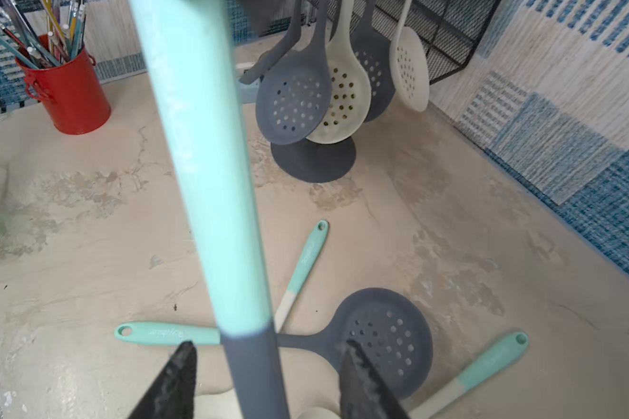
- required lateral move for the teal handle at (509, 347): Right.
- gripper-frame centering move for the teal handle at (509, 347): 267 mm right; 225 mm down.
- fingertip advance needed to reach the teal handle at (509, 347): 184 mm.
